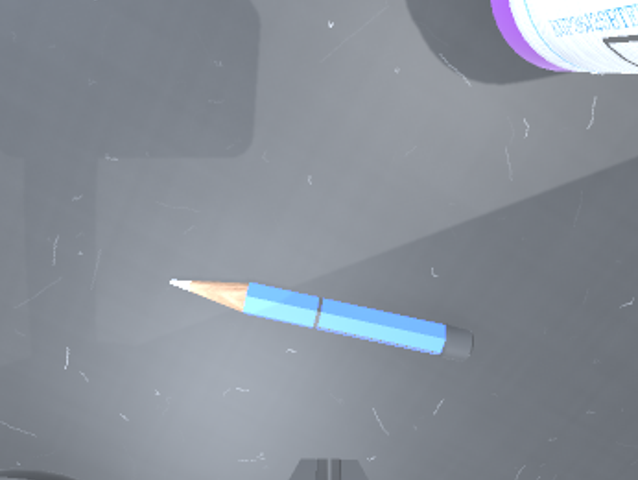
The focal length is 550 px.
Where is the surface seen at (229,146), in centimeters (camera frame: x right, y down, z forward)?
(-2.5, -2.5, 15.9)

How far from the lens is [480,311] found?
171 millimetres

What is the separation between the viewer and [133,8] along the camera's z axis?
149mm

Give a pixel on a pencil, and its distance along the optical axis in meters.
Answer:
(338,318), 0.162 meters

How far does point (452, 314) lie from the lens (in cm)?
17.2

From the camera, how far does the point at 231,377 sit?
0.590ft

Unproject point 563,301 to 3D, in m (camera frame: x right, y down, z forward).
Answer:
(0.076, 0.020, 0.170)

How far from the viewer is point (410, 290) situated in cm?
17.0

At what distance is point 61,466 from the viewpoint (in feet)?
0.628

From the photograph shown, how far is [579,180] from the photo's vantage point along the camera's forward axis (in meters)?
0.159

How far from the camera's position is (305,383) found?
0.590ft
